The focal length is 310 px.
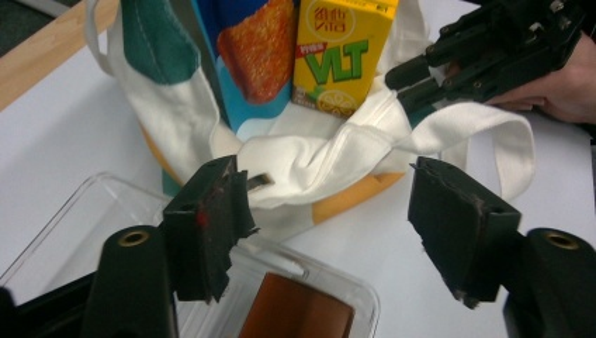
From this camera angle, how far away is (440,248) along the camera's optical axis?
3.36 inches

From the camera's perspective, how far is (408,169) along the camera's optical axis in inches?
10.42

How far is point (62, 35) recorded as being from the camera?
345mm

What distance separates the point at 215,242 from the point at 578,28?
0.917 ft

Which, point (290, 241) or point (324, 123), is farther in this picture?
point (324, 123)

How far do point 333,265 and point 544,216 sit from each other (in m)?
0.185

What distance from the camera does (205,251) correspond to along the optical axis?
72 millimetres

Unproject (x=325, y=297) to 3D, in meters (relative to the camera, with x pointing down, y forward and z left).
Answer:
(0.063, 0.151, -0.013)

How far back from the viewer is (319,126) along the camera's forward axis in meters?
0.280

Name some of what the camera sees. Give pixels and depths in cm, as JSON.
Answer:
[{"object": "loose bag strap", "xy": [522, 141], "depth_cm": 19.7}]

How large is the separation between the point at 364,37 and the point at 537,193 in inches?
8.00

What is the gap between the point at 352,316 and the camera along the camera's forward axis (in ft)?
0.482

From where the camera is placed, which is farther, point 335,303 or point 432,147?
point 432,147

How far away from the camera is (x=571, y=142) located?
293 mm

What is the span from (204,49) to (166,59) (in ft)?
0.098

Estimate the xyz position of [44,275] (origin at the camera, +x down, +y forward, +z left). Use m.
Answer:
(0.071, 0.202, 0.170)

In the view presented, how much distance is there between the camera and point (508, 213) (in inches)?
2.68

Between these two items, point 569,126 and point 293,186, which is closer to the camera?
point 293,186
